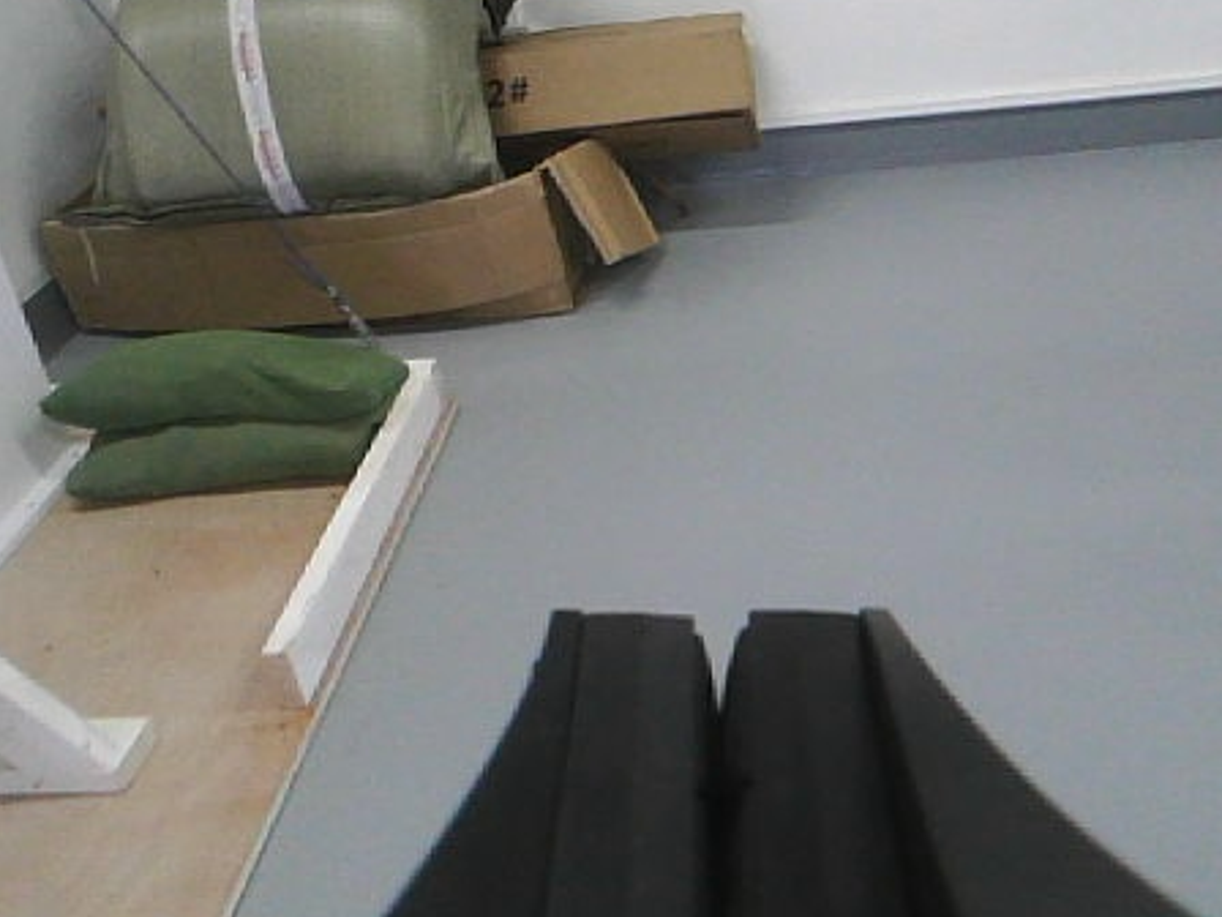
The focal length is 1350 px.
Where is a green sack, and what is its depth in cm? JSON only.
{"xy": [189, 375], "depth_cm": 184.3}
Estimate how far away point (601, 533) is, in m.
1.732
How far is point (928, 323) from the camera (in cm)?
213.7
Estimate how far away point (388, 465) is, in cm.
178.2
